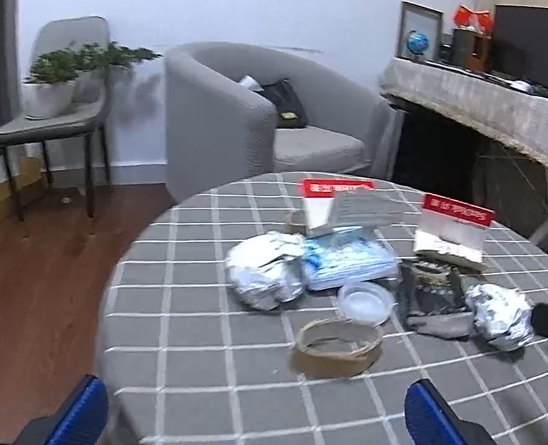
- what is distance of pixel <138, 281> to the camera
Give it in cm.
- 27 centimeters
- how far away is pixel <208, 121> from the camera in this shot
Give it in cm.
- 104 centimeters
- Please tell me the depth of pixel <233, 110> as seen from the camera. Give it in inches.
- 37 inches
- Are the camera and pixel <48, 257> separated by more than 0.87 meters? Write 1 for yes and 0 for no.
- 1
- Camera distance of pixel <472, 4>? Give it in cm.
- 156 centimeters
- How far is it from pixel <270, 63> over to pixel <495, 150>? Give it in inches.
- 43 inches
